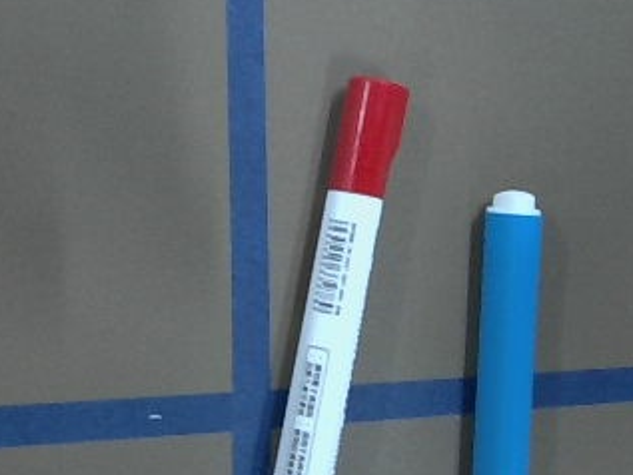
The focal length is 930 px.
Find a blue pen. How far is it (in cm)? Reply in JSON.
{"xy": [512, 222], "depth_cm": 25.2}
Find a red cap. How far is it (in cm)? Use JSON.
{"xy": [374, 104], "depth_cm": 24.5}
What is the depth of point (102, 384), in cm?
23.4
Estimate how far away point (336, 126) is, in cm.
25.4
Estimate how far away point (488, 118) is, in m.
0.27
